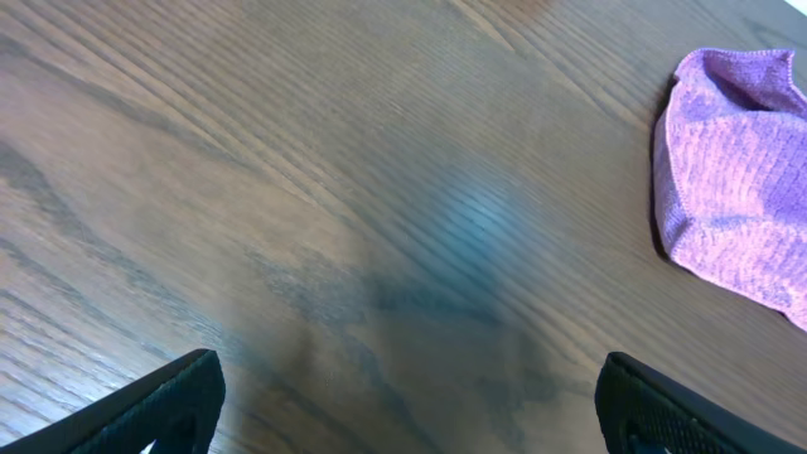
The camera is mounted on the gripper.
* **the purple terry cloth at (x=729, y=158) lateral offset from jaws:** Right: 0.232 m
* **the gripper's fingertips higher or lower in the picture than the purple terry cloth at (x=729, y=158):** Lower
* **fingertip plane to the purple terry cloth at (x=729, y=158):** 0.214 m
